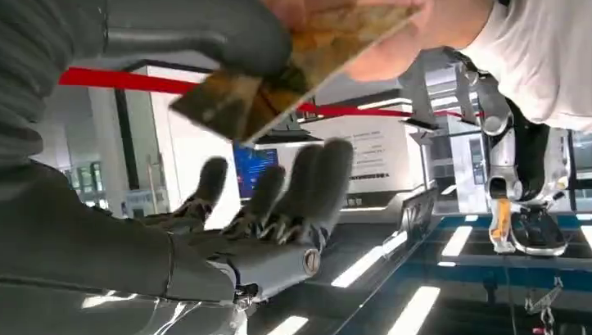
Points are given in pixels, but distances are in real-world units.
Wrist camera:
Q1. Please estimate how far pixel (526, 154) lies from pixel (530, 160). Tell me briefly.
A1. I get 0.03 metres.

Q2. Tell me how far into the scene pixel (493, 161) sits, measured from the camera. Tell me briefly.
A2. 1.56 metres or so.

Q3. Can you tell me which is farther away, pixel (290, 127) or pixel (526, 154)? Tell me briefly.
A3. pixel (526, 154)

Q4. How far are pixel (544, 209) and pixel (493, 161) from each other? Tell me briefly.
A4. Close to 0.42 metres.

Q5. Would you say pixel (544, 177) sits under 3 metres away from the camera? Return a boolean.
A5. True

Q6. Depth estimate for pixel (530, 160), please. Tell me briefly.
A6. About 1.58 metres.

